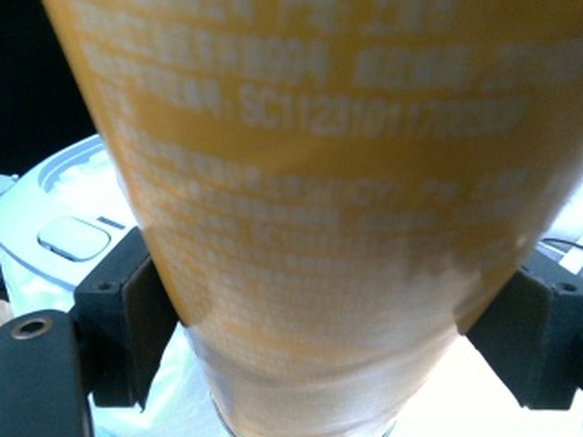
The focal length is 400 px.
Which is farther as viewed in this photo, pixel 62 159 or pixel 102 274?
pixel 62 159

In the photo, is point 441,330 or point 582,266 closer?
point 441,330

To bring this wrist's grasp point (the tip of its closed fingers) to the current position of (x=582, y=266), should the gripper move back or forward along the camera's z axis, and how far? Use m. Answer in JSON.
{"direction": "forward", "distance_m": 1.392}

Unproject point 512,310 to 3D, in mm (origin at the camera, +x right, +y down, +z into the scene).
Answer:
(43, 18, 78)

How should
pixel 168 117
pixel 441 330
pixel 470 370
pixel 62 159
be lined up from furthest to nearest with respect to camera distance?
pixel 470 370, pixel 62 159, pixel 441 330, pixel 168 117

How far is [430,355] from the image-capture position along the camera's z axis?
0.07m

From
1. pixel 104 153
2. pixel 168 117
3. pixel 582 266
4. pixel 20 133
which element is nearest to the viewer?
pixel 168 117

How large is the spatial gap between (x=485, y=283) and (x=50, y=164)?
278mm

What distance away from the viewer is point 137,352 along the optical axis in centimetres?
7.3

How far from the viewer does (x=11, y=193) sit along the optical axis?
9.00 inches

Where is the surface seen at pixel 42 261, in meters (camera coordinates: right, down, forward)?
(-0.120, 0.021, 0.186)

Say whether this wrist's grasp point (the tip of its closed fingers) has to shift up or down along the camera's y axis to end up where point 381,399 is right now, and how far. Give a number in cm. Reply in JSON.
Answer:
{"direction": "down", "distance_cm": 2.9}

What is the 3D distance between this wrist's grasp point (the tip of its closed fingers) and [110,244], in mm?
122

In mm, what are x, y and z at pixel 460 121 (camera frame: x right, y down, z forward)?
(16, -9, 37)

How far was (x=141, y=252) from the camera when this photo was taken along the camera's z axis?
8.0 cm

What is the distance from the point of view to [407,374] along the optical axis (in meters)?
0.07

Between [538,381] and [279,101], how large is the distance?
7.2 centimetres

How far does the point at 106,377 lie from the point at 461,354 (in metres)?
0.46

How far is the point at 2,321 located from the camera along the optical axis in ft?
1.49

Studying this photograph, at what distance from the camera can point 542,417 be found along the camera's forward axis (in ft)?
1.28

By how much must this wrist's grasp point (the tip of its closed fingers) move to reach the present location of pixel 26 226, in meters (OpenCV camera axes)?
(-0.145, -0.002, 0.091)

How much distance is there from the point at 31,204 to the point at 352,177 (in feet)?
0.77

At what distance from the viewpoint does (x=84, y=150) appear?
28.4 cm

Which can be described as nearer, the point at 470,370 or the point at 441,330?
the point at 441,330

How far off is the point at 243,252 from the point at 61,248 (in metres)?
0.17

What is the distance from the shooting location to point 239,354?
0.230ft

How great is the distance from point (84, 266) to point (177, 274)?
0.14 metres
